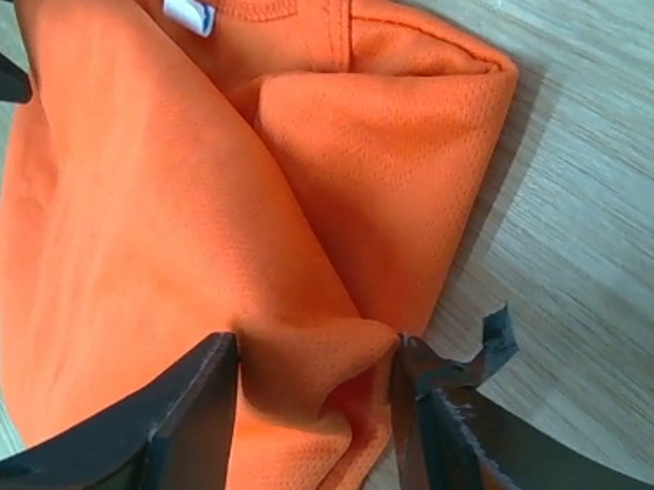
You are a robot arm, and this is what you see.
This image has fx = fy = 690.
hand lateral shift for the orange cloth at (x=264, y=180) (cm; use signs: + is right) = -1.2
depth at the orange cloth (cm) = 16.6
